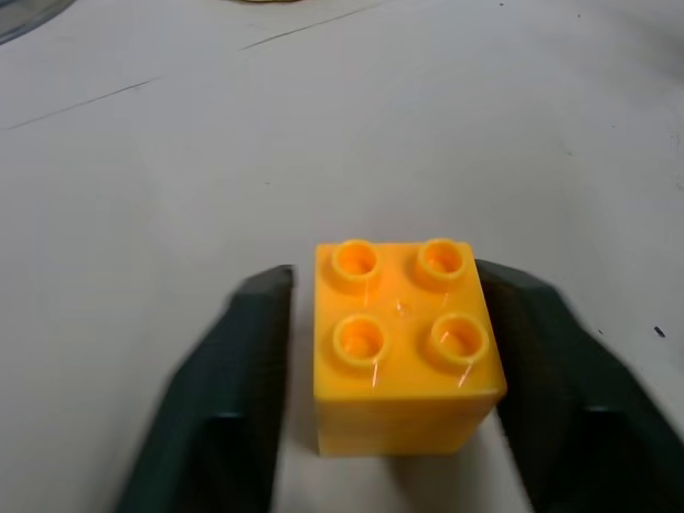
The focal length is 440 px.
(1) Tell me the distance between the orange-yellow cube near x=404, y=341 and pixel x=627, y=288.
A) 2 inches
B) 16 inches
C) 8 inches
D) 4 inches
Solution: D
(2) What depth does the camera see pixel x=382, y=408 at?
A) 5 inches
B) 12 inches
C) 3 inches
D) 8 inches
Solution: C
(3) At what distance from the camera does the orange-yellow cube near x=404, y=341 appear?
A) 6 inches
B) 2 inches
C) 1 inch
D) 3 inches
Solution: D
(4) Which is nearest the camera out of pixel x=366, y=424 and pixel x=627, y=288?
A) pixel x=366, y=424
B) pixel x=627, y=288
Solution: A
